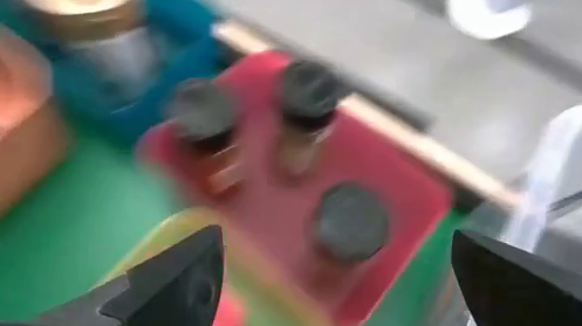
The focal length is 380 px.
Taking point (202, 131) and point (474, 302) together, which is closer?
point (474, 302)

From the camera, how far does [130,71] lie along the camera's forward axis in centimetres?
30.0

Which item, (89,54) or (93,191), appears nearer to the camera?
(89,54)

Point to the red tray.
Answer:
(397, 203)

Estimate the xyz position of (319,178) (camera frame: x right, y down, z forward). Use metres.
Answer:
(0.025, 0.013, 0.328)

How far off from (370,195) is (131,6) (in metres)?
0.200

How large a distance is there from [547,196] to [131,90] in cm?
29.9

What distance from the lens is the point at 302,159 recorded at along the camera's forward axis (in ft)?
0.956

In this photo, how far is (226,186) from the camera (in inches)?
11.35

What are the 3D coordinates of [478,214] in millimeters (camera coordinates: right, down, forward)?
(151, 42, 297)

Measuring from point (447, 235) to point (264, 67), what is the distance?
214 mm

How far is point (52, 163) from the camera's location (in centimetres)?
30.7

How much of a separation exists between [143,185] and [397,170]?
20.4 cm

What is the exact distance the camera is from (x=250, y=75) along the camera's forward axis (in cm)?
33.0

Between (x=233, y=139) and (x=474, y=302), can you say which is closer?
(x=474, y=302)

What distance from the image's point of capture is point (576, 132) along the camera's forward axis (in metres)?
0.196

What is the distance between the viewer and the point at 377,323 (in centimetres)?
28.5

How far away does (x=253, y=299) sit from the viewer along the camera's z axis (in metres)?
0.280
